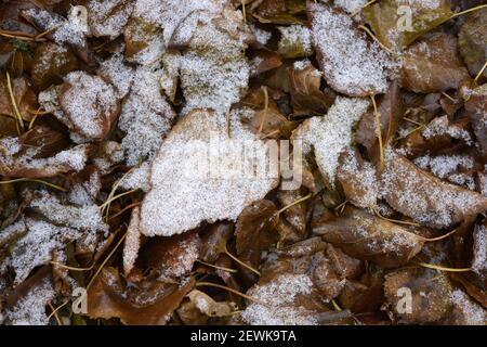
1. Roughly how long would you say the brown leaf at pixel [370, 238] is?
5.4 cm.
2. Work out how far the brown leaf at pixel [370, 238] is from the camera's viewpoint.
40.4 cm.
